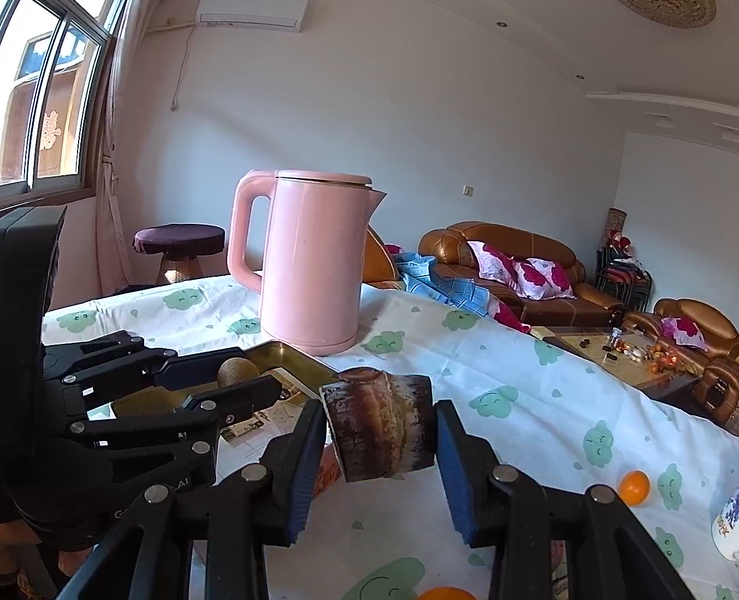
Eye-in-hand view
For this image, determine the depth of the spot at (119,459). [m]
Roughly 0.082 meters from the viewpoint.
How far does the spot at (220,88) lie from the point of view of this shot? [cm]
Depth: 190.6 centimeters.
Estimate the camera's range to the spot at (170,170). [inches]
The spot at (170,170) sits about 78.5 inches away.
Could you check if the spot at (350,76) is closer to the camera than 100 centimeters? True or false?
false
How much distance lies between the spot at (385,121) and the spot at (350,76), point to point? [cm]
About 47.5 centimeters, straight-line.
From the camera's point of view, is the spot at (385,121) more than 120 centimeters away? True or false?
true
